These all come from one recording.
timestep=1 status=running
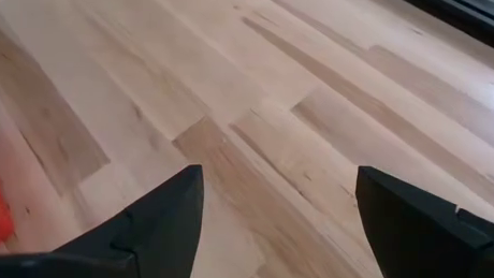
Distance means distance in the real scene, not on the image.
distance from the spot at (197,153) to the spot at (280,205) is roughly 7.7 centimeters
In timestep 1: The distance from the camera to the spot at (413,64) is 30.5 centimeters.
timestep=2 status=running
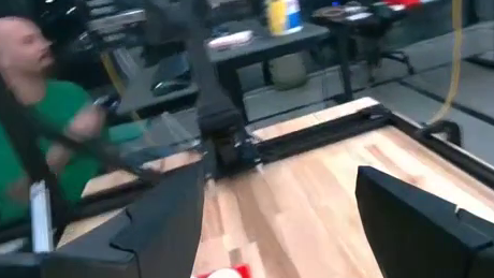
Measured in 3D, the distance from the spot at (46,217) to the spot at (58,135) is 15.8 centimeters.
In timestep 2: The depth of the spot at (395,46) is 356.4 centimeters.
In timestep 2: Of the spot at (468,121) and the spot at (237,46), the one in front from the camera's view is the spot at (237,46).
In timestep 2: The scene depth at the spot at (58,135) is 65.1 centimeters.
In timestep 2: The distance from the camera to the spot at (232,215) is 62.4 centimeters.
